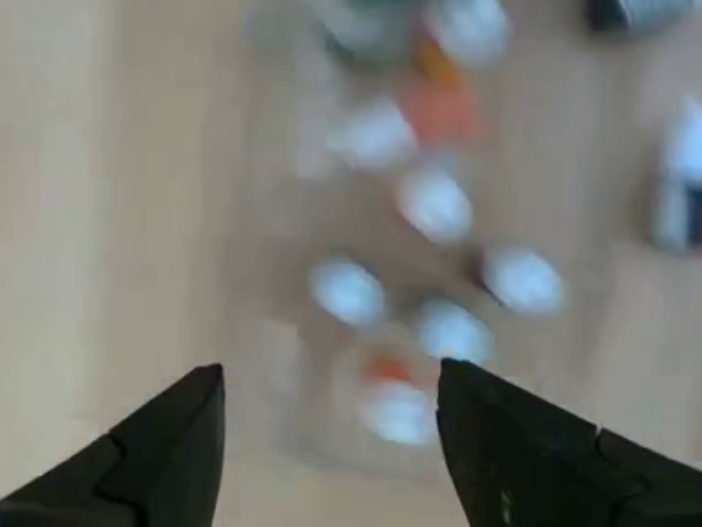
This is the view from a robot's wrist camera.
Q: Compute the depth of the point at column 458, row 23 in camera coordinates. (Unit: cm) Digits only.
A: 20.7
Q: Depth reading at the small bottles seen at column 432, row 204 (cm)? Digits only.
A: 21.3
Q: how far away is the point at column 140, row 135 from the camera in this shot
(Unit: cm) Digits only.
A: 20.3
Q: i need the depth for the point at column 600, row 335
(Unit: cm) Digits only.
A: 22.3
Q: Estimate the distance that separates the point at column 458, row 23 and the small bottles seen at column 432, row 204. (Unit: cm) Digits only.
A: 6.3
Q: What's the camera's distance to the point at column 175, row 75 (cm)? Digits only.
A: 20.1
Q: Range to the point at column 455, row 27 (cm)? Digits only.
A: 20.7
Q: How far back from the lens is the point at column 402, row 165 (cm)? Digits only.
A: 21.1
